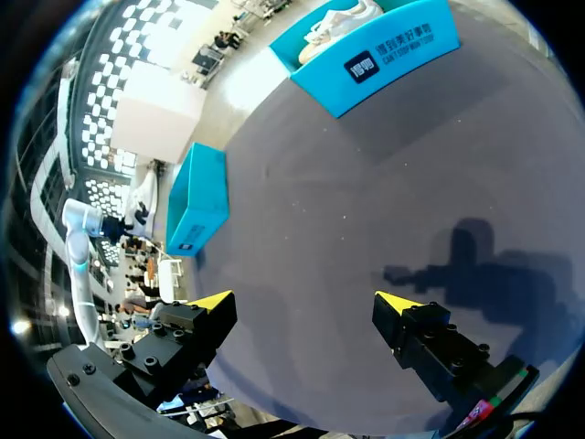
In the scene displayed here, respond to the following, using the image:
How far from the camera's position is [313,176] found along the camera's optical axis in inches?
14.64

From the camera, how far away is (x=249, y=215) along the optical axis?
495 mm

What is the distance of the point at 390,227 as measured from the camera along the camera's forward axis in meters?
0.26

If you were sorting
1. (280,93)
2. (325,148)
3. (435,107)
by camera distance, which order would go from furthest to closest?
(280,93)
(325,148)
(435,107)

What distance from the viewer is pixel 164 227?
446.4 centimetres

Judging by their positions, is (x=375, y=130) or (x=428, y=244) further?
(x=375, y=130)

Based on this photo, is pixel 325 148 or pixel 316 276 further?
pixel 325 148

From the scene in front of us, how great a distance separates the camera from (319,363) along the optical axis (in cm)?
30.0

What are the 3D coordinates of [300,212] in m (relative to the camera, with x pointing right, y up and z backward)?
(-0.010, 0.024, -0.381)

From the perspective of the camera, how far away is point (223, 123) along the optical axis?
3004mm

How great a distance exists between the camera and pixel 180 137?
4342mm

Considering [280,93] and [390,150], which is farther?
[280,93]

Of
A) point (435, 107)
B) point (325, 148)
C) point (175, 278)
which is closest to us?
point (435, 107)

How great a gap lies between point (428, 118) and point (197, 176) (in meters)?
0.62

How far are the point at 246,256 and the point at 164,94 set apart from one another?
20.091ft

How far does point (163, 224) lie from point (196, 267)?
5406 mm

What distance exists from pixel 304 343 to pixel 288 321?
0.06 metres

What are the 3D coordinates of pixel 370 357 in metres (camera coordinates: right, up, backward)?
(0.106, -0.214, -0.245)

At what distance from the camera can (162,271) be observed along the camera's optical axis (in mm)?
1528

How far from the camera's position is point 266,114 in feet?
1.74

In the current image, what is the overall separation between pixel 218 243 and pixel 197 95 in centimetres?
627.4

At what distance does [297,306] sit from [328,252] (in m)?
0.13

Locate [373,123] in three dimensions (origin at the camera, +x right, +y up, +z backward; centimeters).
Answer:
(12.3, 18.2, -29.8)
